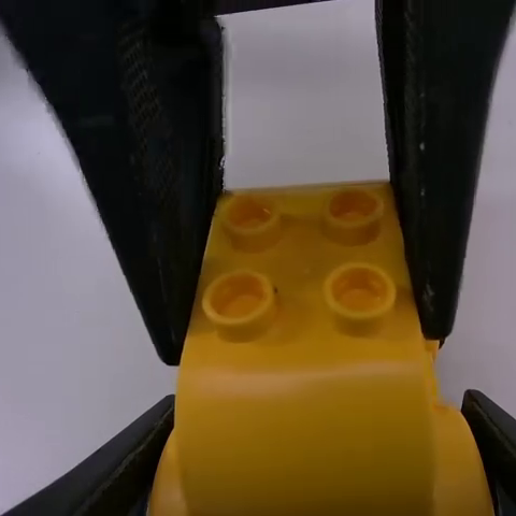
the yellow block at column 304, row 430 depth estimate (cm): 6
